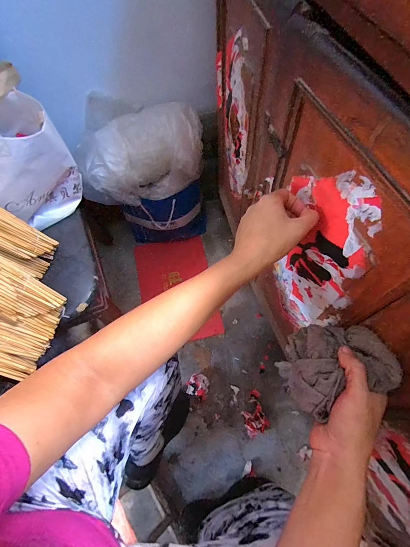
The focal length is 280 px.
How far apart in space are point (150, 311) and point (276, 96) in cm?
31.7

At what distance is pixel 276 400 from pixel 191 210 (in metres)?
0.624

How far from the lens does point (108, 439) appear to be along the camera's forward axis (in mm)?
418

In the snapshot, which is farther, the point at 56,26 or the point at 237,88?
the point at 56,26

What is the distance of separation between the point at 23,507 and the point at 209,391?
516 millimetres

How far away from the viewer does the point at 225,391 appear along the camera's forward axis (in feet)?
2.707

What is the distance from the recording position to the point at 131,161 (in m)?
0.663

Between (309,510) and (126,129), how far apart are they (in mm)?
763

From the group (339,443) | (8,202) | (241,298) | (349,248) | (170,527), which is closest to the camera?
(339,443)

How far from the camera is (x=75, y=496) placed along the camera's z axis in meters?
0.402

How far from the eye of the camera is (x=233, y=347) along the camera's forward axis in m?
0.875

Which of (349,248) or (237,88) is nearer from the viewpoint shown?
(349,248)

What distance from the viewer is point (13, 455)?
0.677ft

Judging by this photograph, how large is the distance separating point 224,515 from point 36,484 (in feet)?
1.216

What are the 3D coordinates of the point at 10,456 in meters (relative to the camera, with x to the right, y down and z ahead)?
(-0.143, 0.135, 0.204)

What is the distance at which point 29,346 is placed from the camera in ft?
1.589

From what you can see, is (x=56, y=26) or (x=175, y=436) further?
(x=175, y=436)

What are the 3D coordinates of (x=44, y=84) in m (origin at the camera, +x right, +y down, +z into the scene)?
(-0.369, -0.432, 0.635)

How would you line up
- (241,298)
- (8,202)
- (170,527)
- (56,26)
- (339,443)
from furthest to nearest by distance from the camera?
(241,298)
(170,527)
(56,26)
(8,202)
(339,443)

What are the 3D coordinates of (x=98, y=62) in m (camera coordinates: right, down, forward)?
(-0.257, -0.512, 0.672)

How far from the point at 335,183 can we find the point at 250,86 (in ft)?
0.814

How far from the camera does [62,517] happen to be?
1.235ft

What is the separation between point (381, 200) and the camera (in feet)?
0.856
